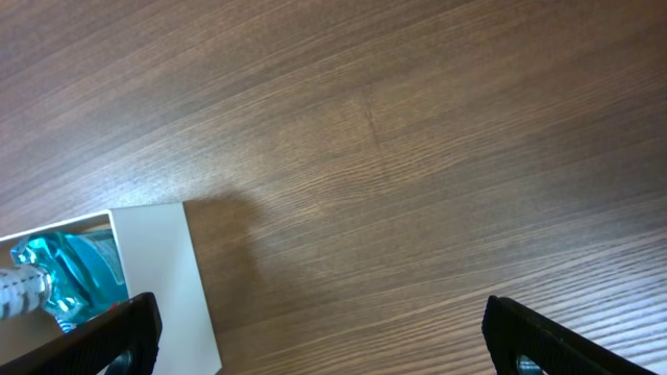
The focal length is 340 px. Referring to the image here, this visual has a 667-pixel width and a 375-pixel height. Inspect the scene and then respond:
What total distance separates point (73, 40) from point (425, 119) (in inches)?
16.00

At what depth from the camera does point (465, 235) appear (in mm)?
323

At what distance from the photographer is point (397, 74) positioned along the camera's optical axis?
0.332m

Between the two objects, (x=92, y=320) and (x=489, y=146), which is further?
(x=489, y=146)

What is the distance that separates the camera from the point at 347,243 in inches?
13.40

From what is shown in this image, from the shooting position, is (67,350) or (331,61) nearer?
(67,350)

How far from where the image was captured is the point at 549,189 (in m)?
0.312

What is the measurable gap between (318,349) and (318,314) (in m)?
0.037

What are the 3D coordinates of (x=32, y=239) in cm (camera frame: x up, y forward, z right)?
(-3.9, 24.4, -21.7)

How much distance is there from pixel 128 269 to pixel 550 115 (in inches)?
15.25

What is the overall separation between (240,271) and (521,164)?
299mm

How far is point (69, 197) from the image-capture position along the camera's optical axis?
1.275ft

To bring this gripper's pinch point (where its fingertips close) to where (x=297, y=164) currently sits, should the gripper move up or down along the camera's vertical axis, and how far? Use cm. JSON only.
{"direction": "up", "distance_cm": 5.8}

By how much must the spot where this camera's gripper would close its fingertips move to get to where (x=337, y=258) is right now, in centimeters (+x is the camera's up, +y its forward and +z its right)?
(-3.9, 24.7, 0.7)

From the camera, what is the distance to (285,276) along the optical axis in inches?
13.80

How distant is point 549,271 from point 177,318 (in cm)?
34.8

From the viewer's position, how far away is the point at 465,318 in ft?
1.062

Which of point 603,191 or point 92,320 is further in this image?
point 603,191

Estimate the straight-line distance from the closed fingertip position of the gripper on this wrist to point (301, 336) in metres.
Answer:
0.283

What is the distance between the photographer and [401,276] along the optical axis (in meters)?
0.333

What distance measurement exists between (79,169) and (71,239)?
0.180 metres

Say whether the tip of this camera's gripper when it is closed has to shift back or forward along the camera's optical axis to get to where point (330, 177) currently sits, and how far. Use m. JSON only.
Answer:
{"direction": "forward", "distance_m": 0.248}

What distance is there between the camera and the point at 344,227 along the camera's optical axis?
34.1cm

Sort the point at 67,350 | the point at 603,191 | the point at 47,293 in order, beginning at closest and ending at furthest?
1. the point at 67,350
2. the point at 47,293
3. the point at 603,191

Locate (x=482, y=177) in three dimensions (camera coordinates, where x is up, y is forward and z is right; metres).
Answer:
(0.008, 0.320, 0.144)

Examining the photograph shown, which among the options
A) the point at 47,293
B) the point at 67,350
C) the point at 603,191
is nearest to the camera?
the point at 67,350

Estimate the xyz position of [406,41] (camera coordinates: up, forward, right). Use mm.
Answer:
(142, 330, 75)
